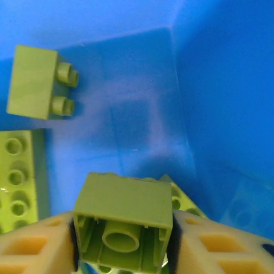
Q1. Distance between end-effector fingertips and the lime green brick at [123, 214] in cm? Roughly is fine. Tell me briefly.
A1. Estimated at 2 centimetres.

